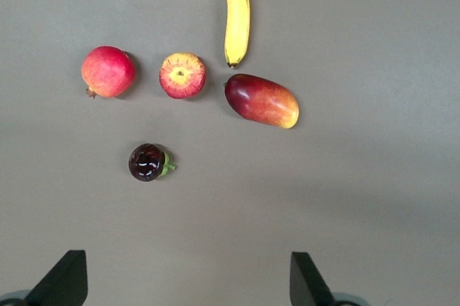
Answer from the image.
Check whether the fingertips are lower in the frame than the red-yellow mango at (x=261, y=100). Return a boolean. True
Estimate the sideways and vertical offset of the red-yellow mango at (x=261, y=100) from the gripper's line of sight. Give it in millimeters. 86 right, 89 up
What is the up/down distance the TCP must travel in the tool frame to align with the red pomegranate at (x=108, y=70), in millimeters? 133 up
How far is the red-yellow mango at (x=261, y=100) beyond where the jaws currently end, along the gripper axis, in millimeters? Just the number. 361
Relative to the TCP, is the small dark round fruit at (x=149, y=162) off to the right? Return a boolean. False
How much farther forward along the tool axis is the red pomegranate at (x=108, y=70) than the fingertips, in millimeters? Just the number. 364
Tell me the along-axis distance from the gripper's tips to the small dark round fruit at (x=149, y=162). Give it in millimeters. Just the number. 390
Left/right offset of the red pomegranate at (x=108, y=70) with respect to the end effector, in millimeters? 142 left
